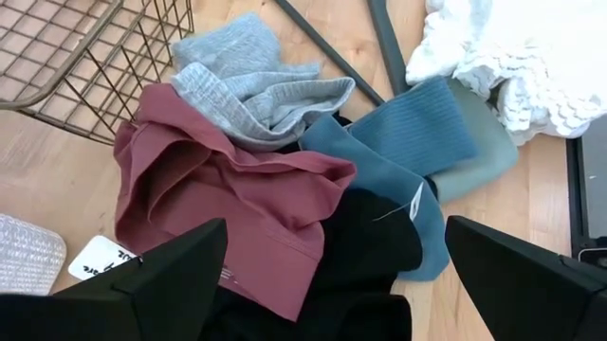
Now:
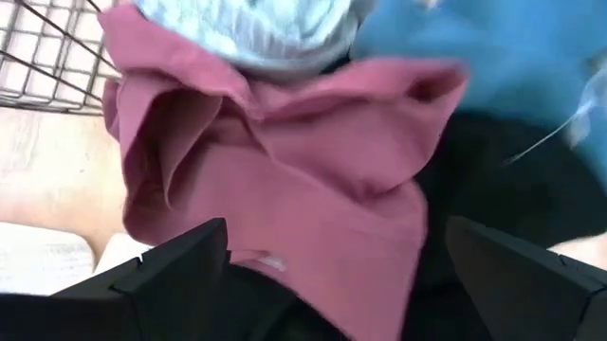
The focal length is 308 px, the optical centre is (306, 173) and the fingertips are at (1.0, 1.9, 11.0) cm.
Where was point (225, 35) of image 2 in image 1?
[225, 117]
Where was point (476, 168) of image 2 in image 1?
[357, 222]
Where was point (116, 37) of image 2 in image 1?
[153, 102]
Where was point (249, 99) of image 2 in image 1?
[235, 158]
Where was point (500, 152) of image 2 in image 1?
[370, 215]
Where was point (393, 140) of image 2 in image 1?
[314, 197]
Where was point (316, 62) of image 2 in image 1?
[276, 144]
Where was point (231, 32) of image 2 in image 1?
[230, 116]
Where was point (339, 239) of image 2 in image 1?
[270, 252]
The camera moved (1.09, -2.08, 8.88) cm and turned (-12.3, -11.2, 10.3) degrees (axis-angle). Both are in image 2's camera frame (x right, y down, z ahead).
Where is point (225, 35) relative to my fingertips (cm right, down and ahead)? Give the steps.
Same point in image 1: (225, 117)
Lens distortion: small
Without the rotation = (225, 117) rotated by (12.3, 11.2, -10.3) degrees = (269, 59)
Disparity in x = 269 - 225 = 44 px
Pixels from centre = 269 - 306 = -37 px
Depth = (focal length * move right - pixels from centre * move ahead) / disparity = (308 * 1.09 - (-37) * 8.88) / 44 = (335.72 - (-328.56)) / 44 = 664.28 / 44 = 15.1 cm
Right of the camera = (x - centre x) * depth / focal length = (225 - 306) * 15.1 / 308 = -4.0 cm
Down from the camera = (y - centre y) * depth / focal length = (35 - 173) * 15.1 / 308 = -6.8 cm
From the fingertips = (right, down, depth) - fingertips = (-4.0, -6.8, 15.1) - (1.0, 1.9, 11.0) = (-5.0, -8.7, 4.1) cm
If I closed now, would that point be between the fingertips? no
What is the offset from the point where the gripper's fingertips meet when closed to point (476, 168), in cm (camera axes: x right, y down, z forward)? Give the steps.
Same point in image 1: (357, 222)
Lens distortion: small
Without the rotation = (357, 222) rotated by (12.3, 11.2, -10.3) degrees = (423, 140)
Disparity in x = 423 - 476 = -53 px
Pixels from centre = 423 - 306 = 117 px
Depth = (focal length * move right - pixels from centre * move ahead) / disparity = (308 * 1.09 - 117 * 8.88) / (-53) = (335.72 - 1038.96) / (-53) = -703.24 / (-53) = 13.3 cm
Right of the camera = (x - centre x) * depth / focal length = (476 - 306) * 13.3 / 308 = 7.3 cm
Down from the camera = (y - centre y) * depth / focal length = (168 - 173) * 13.3 / 308 = -0.2 cm
From the fingertips = (right, down, depth) - fingertips = (7.3, -0.2, 13.3) - (1.0, 1.9, 11.0) = (6.3, -2.1, 2.3) cm
If I closed now, would that point be between the fingertips? no
